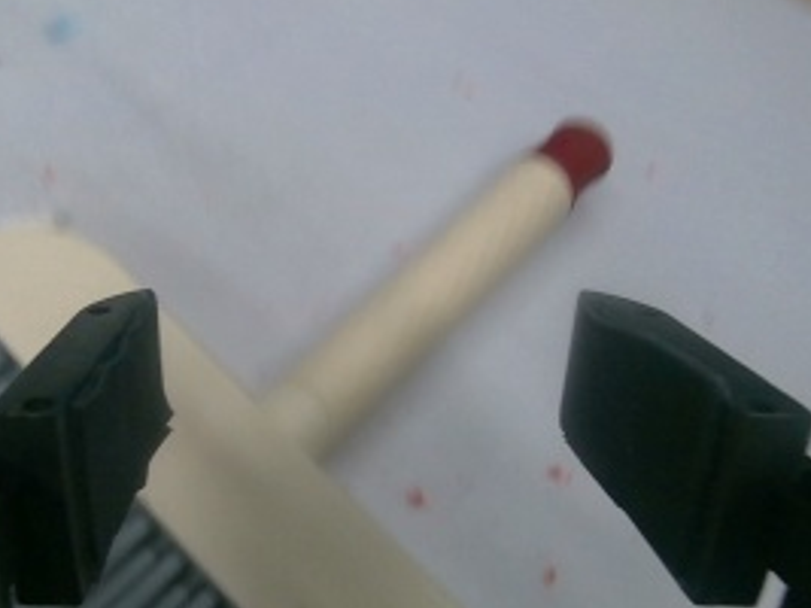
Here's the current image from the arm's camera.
will need to grip the handle located at (429, 302), how wide is it
[1] 1 cm
[2] 2 cm
Answer:
[2] 2 cm
Compute the norm of the vector from the cream block located at (247, 484) to the handle located at (429, 302).
[1] 11 cm
[2] 8 cm
[3] 15 cm
[4] 22 cm
Answer:
[2] 8 cm
